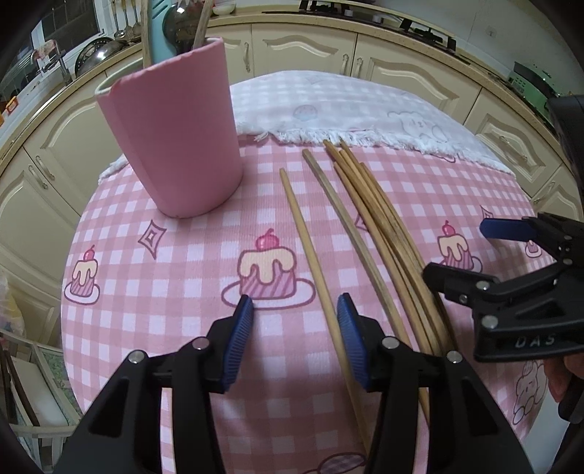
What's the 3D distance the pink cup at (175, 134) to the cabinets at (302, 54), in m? 0.778
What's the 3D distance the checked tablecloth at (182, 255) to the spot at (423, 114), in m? 0.339
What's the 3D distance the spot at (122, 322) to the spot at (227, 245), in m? 0.094
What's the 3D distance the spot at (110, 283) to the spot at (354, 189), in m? 0.199
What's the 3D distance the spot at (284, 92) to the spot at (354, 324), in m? 0.276
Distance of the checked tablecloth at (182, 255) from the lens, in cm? 13.7
